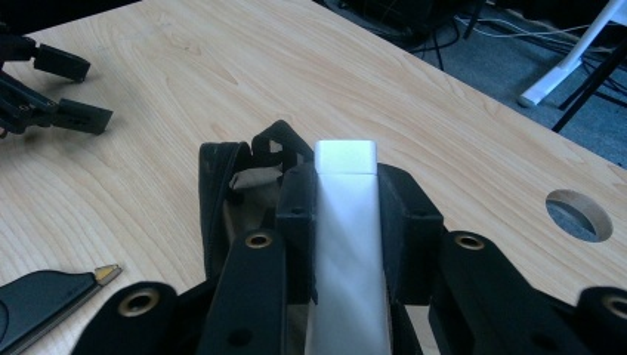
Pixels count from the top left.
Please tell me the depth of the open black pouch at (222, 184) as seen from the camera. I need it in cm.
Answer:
About 17.7 cm
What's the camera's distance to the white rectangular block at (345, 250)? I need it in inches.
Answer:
About 3.6 in
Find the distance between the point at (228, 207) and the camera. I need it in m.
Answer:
About 0.245 m
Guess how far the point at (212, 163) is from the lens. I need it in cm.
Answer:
About 19.2 cm
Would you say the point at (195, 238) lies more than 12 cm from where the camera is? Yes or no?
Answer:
Yes
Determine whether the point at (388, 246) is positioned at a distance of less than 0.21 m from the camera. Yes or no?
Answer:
Yes
